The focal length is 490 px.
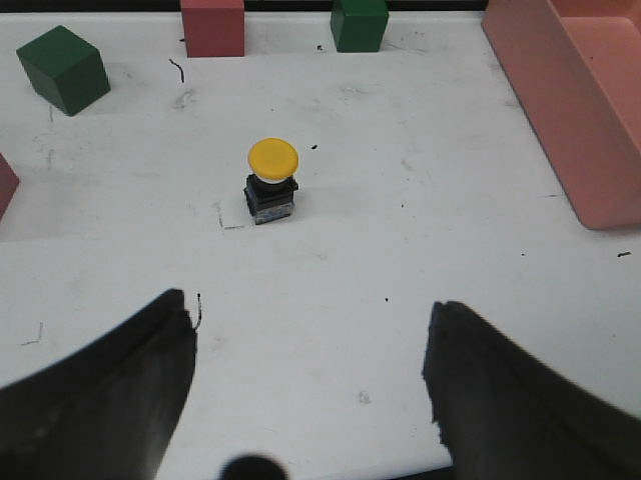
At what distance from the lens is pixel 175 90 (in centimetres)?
48.7

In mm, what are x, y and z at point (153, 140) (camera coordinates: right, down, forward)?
(-154, -71, 453)

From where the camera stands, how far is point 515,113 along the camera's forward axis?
0.536 m

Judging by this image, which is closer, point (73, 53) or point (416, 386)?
point (416, 386)

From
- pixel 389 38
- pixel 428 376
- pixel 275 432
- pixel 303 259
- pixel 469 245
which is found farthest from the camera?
pixel 389 38

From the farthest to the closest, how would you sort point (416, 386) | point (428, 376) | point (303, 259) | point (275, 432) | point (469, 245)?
1. point (469, 245)
2. point (303, 259)
3. point (416, 386)
4. point (275, 432)
5. point (428, 376)

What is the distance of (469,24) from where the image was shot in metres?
0.600

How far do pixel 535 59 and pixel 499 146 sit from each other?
3.75 inches

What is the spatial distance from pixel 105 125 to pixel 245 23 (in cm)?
19.8

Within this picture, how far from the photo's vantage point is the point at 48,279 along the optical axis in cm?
37.6

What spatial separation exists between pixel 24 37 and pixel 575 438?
0.579 m

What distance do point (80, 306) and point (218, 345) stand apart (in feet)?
0.350

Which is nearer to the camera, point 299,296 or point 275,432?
point 275,432

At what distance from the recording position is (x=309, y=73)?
52.4 cm

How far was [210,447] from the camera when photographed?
334 mm

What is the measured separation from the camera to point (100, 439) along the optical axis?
0.076m

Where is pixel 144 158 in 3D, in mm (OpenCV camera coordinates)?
(-158, -53, 443)

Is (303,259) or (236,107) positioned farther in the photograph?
(236,107)

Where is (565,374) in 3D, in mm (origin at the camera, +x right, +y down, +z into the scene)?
(195, 125, 396)

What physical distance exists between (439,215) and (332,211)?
10.1 cm

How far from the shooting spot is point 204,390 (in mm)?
351

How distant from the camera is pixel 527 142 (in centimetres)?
51.7

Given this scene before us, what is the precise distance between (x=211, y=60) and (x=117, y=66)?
92 mm
